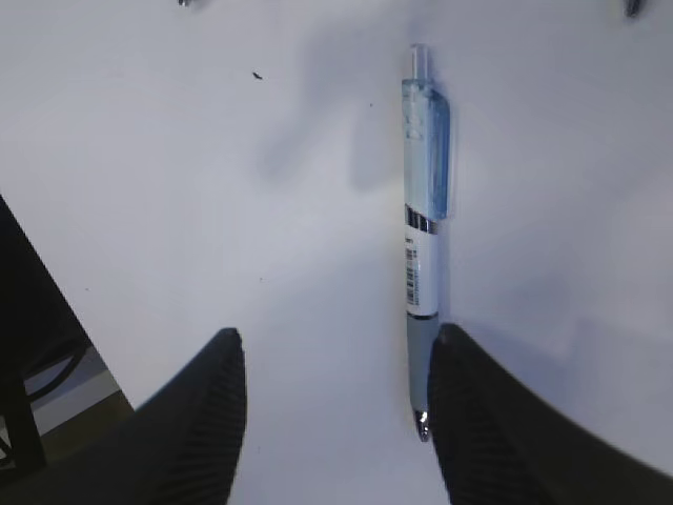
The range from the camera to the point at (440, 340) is 109 mm.
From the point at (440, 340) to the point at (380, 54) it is 109 mm.
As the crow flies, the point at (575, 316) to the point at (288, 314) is 110 mm.
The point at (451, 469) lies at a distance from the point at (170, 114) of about 159 mm.
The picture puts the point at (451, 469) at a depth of 103 mm.
